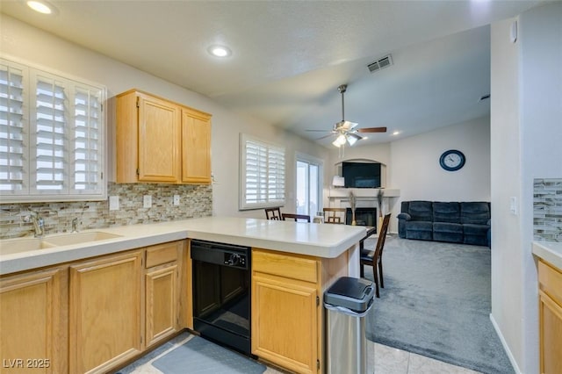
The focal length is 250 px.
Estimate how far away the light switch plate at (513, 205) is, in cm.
174.2
